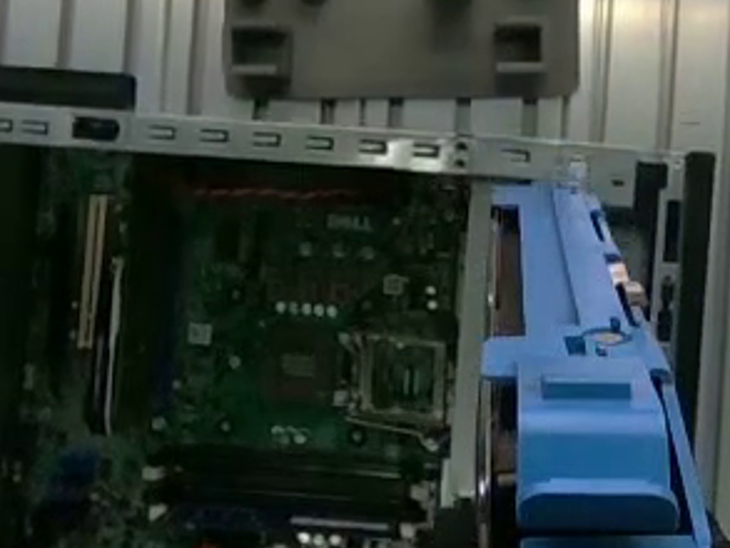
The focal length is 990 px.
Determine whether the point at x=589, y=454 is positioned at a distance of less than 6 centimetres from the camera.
No.

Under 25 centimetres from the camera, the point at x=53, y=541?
No.

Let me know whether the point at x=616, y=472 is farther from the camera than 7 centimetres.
Yes.

